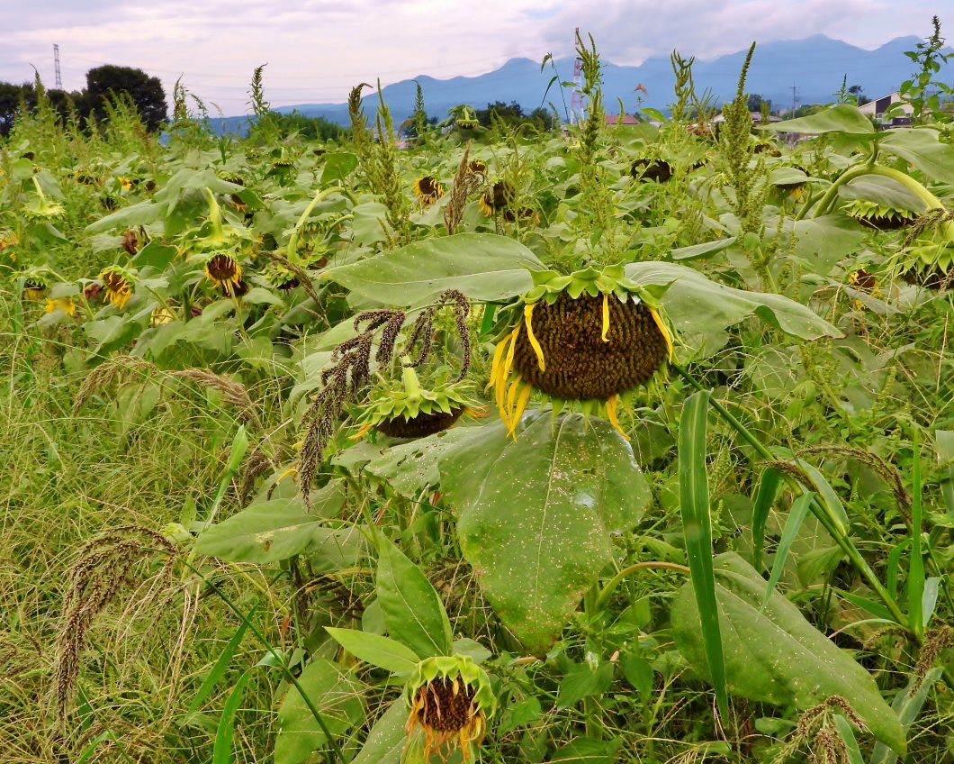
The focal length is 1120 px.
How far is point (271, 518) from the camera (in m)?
1.447
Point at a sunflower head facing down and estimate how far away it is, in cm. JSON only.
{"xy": [578, 342], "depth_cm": 107.6}
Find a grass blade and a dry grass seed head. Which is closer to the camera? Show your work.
Grass blade: pixel (699, 531), depth: about 103.3 cm
Dry grass seed head: pixel (98, 595), depth: about 123.7 cm
Comparison: 103.3 < 123.7
Closer: grass blade
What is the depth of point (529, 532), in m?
1.037
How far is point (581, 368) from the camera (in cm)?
108.2
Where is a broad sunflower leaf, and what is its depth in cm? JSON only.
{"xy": [543, 514], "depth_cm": 104.6}
